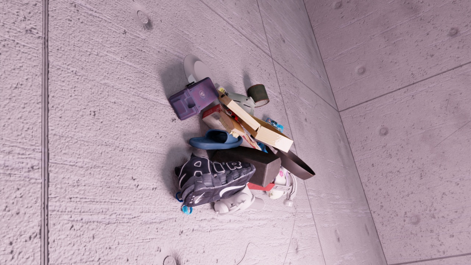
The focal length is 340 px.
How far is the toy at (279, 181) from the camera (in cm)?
137.8
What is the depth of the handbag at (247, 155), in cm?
114.0
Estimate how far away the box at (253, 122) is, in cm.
114.3
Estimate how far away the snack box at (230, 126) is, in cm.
121.3
